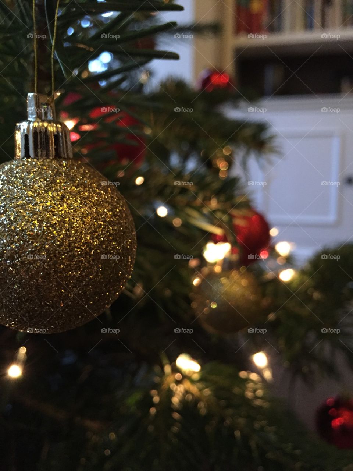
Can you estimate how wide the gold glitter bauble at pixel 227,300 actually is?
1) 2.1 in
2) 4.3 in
1)
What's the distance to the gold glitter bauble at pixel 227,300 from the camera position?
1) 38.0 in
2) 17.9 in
2)
